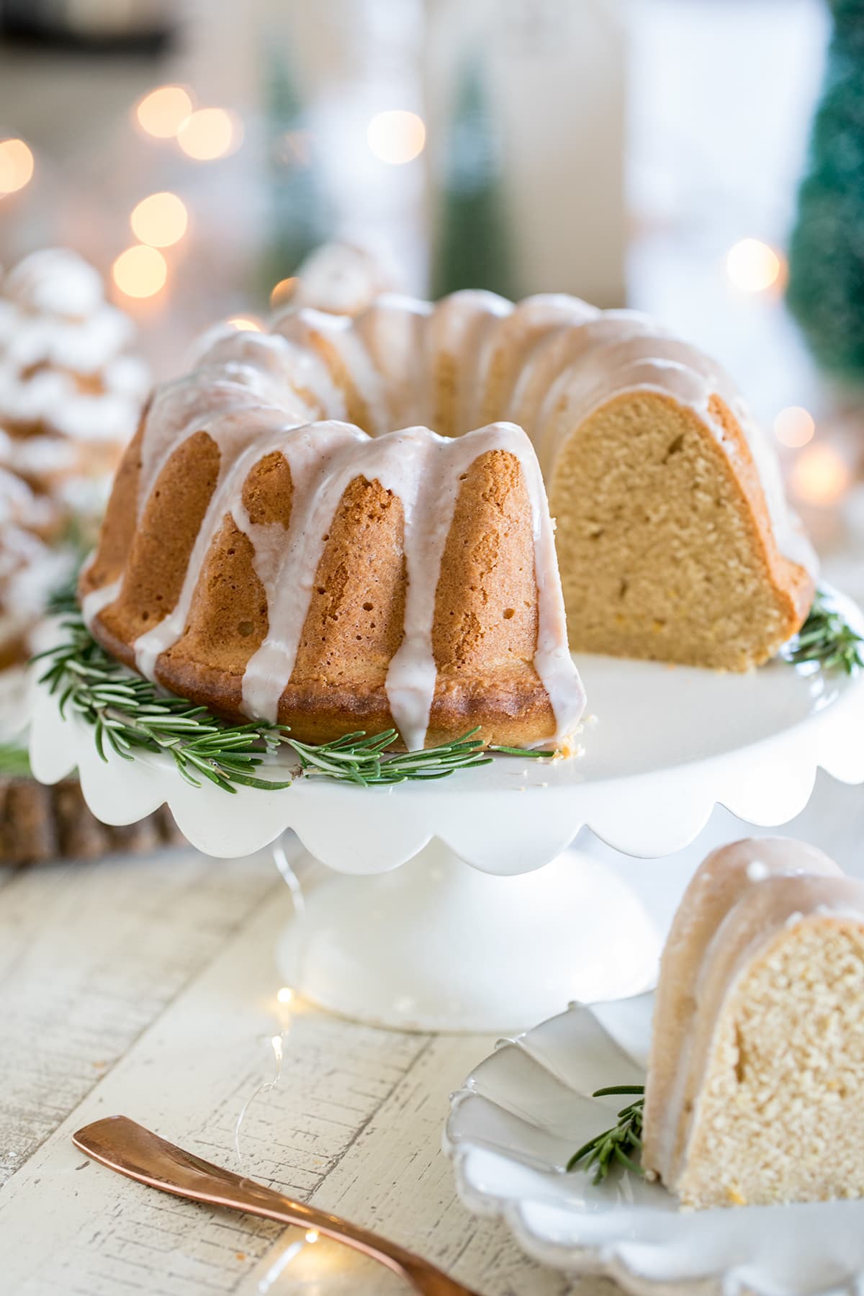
Is the cake stand pedestal base less than 160 centimetres out from the lens?
(A) Yes
(B) No
A
Is the surface at column 565, row 806 less than 100 centimetres out from the lens?
(A) Yes
(B) No
A
Is the bundt cake at column 491, row 597 less than 30 centimetres out from the lens?
(A) Yes
(B) No
B
Is the surface at column 333, row 682 less than 31 centimetres out from the lens?
(A) No
(B) Yes
A
Is the surface at column 623, row 954 less than 52 centimetres out from the lens?
(A) Yes
(B) No
B
Is the surface at column 575, row 907 less than 190 centimetres out from the lens?
(A) No
(B) Yes
B
